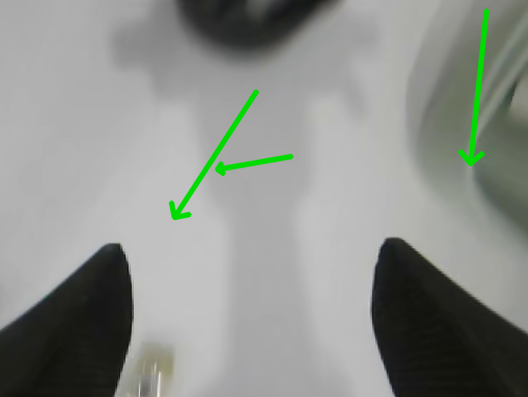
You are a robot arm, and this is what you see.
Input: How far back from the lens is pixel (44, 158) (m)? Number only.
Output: 0.281
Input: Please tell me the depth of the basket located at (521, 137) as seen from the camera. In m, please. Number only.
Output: 0.313
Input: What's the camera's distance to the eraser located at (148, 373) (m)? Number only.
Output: 0.302
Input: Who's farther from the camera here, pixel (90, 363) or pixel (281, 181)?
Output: pixel (281, 181)
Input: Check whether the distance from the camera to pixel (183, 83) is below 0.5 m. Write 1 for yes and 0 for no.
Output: 1
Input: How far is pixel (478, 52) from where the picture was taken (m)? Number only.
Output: 0.312
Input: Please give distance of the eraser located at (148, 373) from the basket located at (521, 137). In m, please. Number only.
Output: 0.262
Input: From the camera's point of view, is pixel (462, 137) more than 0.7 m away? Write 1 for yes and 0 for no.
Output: 0
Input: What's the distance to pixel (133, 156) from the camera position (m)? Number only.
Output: 0.287
